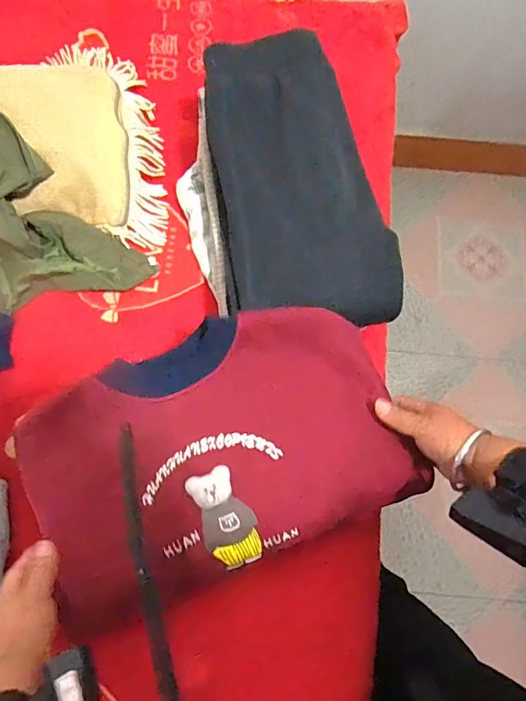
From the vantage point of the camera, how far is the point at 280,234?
0.536 m

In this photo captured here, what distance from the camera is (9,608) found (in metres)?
0.361

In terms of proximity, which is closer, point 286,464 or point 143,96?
point 286,464

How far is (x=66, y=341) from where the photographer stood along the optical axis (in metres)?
0.580

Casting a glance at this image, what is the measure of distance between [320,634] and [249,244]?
1.439 ft

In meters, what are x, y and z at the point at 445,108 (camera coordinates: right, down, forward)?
(0.608, -0.805, 1.629)

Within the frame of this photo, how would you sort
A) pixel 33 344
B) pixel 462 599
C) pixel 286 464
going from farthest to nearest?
pixel 462 599
pixel 33 344
pixel 286 464

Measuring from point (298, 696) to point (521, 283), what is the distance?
1.283m

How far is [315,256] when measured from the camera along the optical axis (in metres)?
0.527

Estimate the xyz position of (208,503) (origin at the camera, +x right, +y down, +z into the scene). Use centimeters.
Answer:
(-5.4, 15.1, 43.4)

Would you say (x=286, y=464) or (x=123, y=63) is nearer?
(x=286, y=464)

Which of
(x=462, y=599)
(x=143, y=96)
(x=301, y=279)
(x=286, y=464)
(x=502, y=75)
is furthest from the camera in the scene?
(x=502, y=75)

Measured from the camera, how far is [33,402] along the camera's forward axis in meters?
0.562

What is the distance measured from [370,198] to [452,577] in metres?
0.935

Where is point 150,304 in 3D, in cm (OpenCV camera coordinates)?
(-14.8, -5.9, 59.8)

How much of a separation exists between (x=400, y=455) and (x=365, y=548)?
4.92 inches

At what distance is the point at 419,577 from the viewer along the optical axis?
3.467ft

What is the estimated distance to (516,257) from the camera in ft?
4.498

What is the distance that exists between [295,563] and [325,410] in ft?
0.590

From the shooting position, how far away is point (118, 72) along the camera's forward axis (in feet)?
2.183

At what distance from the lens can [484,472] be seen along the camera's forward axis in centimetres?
41.4

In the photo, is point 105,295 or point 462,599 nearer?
point 105,295

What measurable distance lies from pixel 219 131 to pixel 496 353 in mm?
1106
